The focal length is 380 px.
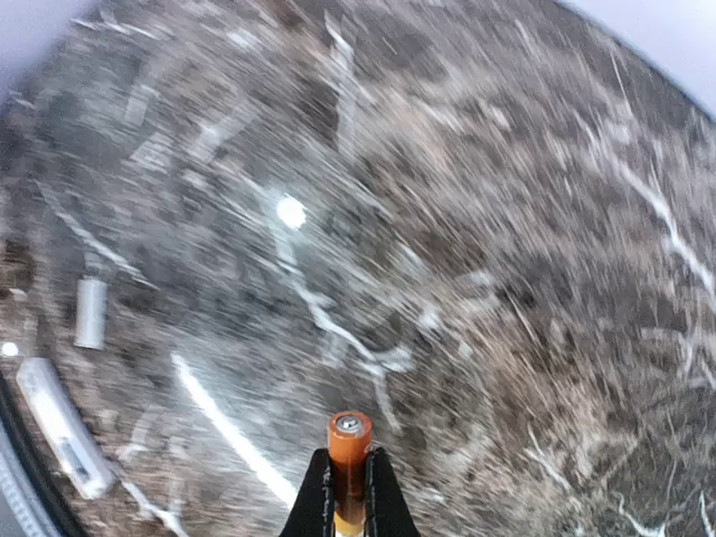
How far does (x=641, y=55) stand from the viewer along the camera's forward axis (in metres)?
0.234

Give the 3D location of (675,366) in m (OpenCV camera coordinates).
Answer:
(0.232, 0.069, 0.196)

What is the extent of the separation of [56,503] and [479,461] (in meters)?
0.408

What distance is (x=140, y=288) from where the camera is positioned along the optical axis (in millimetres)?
279

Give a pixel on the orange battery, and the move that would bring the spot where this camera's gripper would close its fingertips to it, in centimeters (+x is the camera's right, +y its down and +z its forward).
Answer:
[350,439], offset (0.0, -1.3, -1.2)

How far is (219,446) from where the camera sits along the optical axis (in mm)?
246

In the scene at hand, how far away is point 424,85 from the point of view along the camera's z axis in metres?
0.263

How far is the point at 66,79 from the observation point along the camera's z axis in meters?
0.359

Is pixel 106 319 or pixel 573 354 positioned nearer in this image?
pixel 573 354

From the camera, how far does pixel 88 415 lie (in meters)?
0.272

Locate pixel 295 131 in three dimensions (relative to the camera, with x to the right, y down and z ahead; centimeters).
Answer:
(-3.9, -10.4, 27.5)

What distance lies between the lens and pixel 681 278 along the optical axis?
20.5 centimetres

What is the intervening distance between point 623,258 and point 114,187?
0.419 meters

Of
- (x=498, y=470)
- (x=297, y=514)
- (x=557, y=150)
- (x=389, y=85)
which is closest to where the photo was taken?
(x=297, y=514)

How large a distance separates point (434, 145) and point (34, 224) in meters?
0.414

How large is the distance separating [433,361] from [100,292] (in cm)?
27.8

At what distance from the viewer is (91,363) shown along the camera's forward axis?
0.278 metres

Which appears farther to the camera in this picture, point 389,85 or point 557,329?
point 389,85
